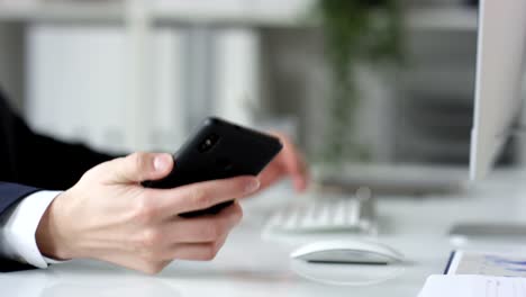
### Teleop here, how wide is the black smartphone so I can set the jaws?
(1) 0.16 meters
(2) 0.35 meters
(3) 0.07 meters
3

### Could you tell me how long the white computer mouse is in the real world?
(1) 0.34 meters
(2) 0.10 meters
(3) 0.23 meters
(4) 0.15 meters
2

